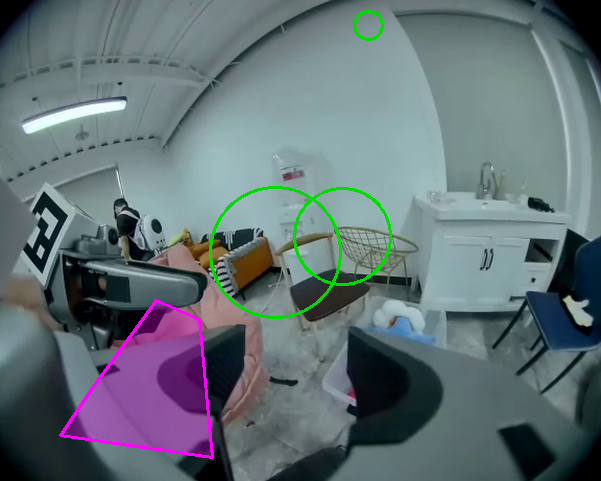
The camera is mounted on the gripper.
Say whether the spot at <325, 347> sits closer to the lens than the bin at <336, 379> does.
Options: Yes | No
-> No
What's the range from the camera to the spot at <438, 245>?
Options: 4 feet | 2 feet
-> 2 feet
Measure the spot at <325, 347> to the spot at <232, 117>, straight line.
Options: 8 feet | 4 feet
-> 8 feet
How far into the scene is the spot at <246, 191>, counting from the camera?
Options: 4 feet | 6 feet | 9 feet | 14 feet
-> 6 feet
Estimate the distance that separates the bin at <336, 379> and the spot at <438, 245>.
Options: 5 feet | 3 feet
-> 3 feet
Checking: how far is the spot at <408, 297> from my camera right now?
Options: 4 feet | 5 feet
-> 4 feet
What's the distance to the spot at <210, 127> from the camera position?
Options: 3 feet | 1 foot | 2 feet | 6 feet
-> 6 feet
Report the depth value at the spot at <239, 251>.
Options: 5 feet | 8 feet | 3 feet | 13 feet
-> 5 feet
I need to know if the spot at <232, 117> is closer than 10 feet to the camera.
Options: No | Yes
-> Yes
